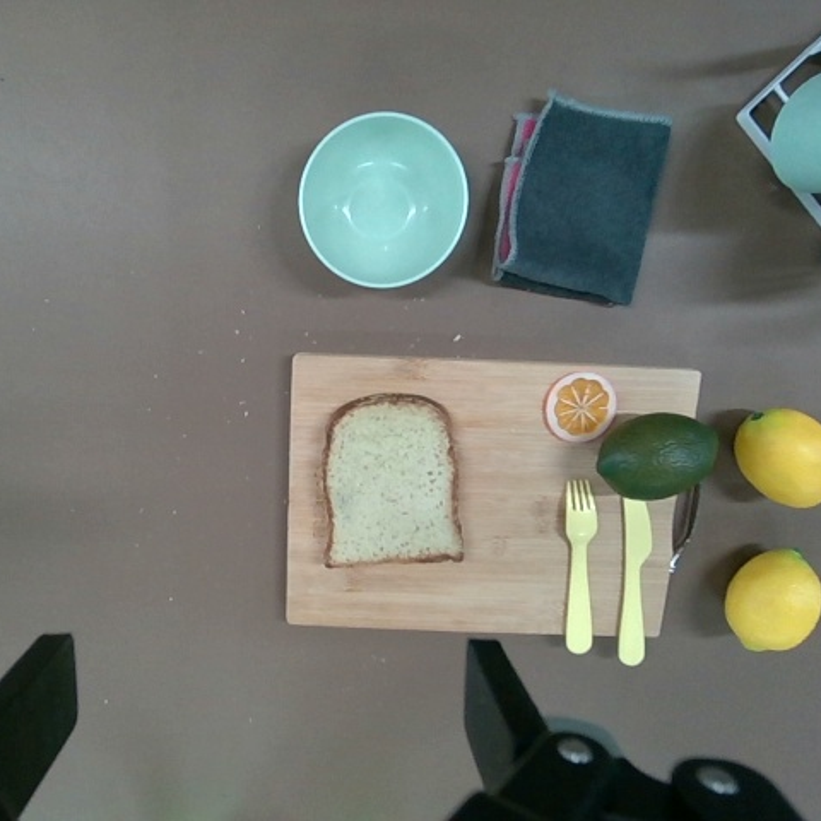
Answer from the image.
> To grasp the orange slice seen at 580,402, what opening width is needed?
Around 2.3 in.
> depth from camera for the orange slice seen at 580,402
Around 20.8 in.
